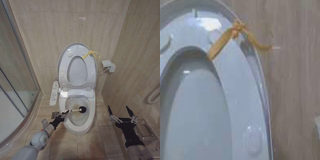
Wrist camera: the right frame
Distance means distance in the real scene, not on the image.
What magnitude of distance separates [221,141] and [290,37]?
0.413 meters

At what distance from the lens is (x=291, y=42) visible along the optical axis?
2.985 feet

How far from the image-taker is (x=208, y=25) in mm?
651

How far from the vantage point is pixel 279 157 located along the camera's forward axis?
920mm

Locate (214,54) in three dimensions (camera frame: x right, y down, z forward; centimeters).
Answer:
(-5.6, -4.3, 61.8)

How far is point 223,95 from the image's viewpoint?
2.114 feet

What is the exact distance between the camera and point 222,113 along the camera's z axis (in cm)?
64.3

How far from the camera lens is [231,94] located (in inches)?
24.00

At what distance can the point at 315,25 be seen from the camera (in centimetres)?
89.6

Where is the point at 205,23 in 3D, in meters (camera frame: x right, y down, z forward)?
(-0.079, -0.101, 0.656)

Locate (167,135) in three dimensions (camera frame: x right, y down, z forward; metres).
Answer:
(-0.168, 0.100, 0.655)

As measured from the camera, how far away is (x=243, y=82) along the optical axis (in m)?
0.614

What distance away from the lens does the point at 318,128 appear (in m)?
0.779

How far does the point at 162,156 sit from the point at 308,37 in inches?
21.64
